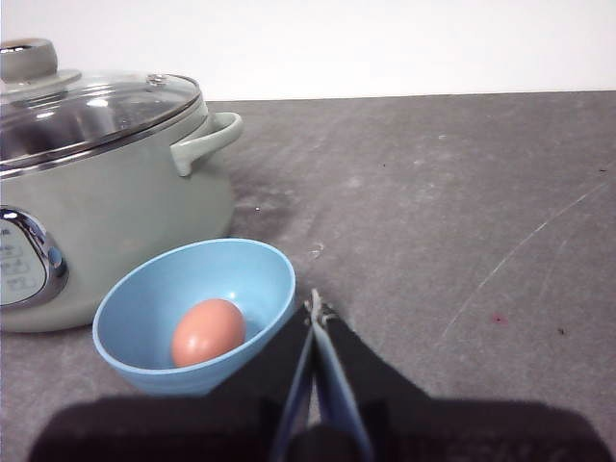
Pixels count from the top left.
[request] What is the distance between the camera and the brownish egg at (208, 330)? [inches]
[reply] About 10.3 inches.
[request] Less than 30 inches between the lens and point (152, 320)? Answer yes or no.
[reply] Yes.
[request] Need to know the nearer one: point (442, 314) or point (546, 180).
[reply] Point (442, 314).
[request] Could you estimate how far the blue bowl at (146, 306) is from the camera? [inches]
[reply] About 11.5 inches.
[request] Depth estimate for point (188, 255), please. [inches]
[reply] About 12.2 inches.
